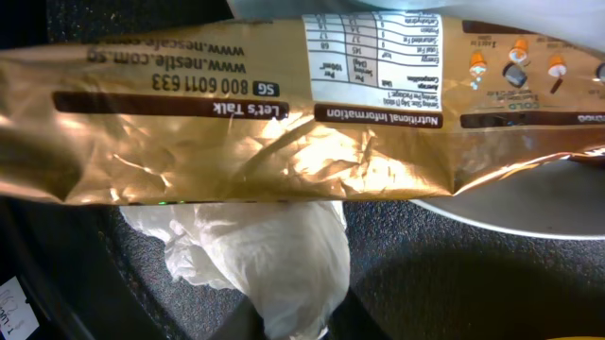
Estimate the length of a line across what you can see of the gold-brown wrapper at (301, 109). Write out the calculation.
Actual size: about 3.8 cm
Edges: (300, 20), (303, 198)
Size in pixels = sqrt((303 - 300)^2 + (198 - 20)^2) = 178 px
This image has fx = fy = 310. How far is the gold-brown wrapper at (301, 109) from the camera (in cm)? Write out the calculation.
Depth = focal length * actual size / size in pixels = 310 * 3.8 / 178 = 6.6 cm
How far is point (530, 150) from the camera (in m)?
0.07
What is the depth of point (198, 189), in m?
0.06
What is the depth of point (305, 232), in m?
0.08
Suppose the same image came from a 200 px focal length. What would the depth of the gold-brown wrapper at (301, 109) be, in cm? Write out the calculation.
Depth = focal length * actual size / size in pixels = 200 * 3.8 / 178 = 4.3 cm
